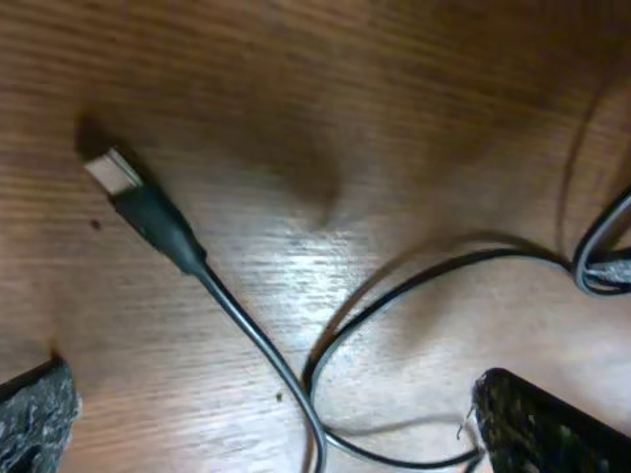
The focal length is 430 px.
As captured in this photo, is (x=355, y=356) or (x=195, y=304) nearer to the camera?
(x=195, y=304)

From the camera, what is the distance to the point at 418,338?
0.15m

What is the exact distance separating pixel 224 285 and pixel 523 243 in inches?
4.04

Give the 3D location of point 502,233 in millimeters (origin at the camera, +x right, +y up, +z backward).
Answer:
(59, 1, -139)

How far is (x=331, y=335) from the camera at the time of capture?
127 mm

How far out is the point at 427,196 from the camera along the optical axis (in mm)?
116

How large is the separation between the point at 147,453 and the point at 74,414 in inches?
1.32

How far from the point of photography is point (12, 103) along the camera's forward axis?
64mm

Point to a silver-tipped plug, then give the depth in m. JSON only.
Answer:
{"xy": [113, 171], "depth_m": 0.076}

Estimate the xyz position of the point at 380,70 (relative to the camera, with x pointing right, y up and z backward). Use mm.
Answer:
(13, 35, -91)

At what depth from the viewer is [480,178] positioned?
12.1cm

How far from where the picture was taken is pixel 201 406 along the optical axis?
11.7 centimetres

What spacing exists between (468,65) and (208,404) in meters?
0.11

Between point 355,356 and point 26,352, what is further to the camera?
point 355,356

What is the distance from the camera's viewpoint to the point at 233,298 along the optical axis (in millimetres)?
103

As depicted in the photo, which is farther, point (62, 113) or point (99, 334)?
point (99, 334)

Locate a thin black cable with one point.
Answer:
(259, 340)

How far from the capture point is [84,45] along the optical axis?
65 mm

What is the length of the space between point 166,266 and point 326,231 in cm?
3.9
